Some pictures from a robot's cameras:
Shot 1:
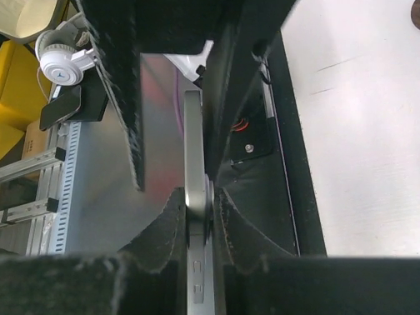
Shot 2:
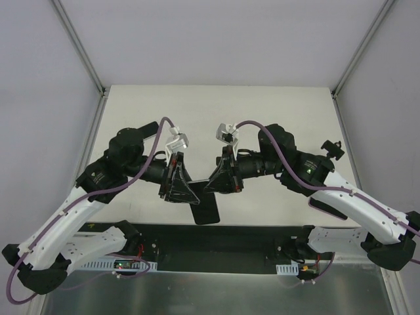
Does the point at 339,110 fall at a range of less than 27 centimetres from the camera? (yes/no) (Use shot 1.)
No.
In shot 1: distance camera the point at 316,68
53.8 centimetres.
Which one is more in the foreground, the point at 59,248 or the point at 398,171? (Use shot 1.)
The point at 398,171.
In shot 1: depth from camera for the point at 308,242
44.4 centimetres.
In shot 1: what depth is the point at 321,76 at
52.8 centimetres.
